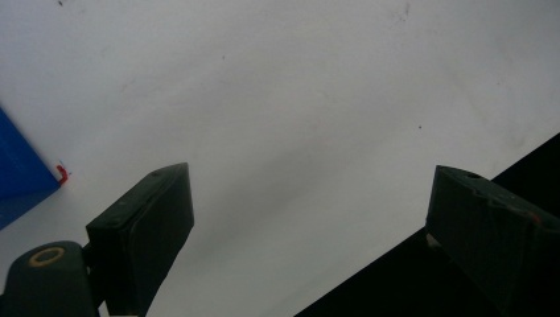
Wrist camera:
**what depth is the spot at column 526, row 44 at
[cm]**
I'd say 17.7 centimeters.

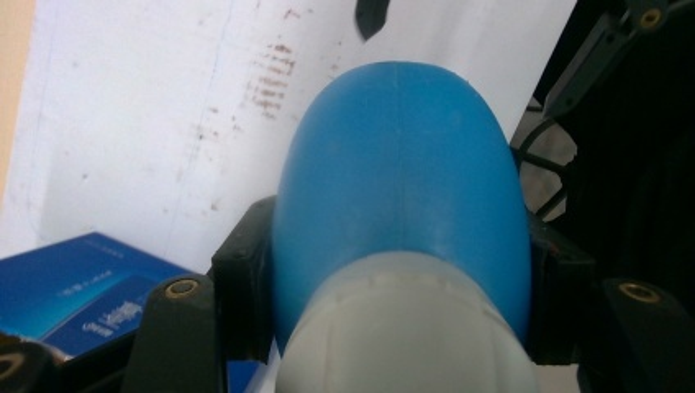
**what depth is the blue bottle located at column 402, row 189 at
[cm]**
I'd say 7.1 centimeters.

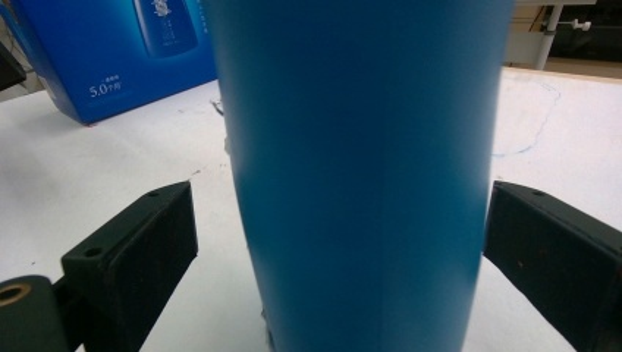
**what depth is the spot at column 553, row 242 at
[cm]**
I'd say 6.9 centimeters.

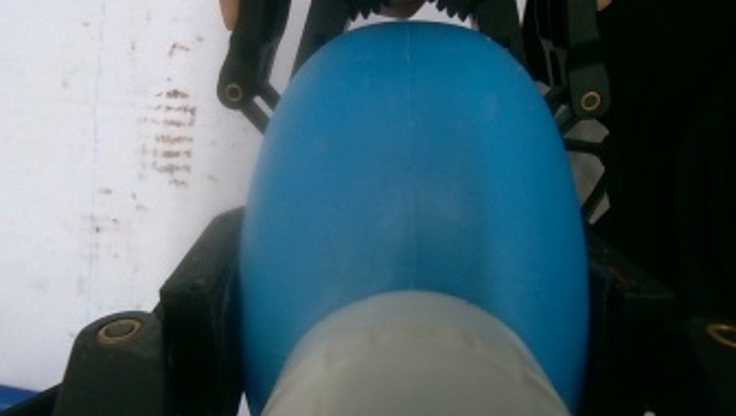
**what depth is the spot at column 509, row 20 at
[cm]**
I'd say 15.2 centimeters.

